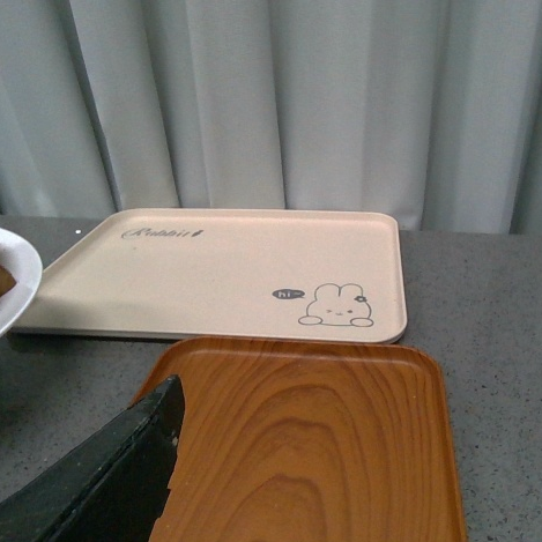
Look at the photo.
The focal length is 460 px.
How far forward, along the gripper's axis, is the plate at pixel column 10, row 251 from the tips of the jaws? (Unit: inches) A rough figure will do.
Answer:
10 in.
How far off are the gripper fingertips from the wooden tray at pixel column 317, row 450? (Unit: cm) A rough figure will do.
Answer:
23 cm.
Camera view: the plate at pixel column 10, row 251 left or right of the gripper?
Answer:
Left.
